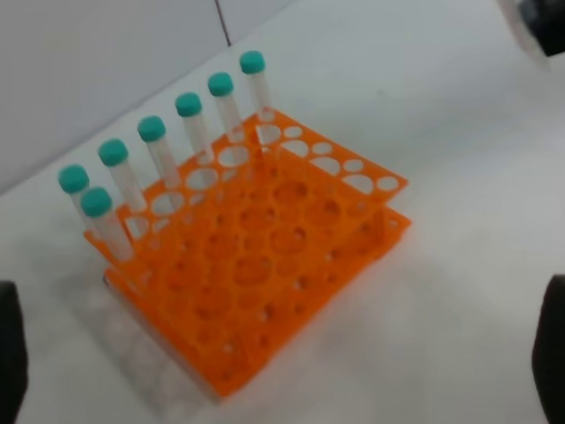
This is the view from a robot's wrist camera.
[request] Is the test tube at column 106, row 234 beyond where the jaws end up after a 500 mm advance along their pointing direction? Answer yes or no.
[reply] no
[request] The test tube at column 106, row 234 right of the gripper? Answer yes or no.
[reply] no
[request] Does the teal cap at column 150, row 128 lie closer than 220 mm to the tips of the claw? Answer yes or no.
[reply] no
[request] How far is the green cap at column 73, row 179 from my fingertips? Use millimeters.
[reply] 340 mm
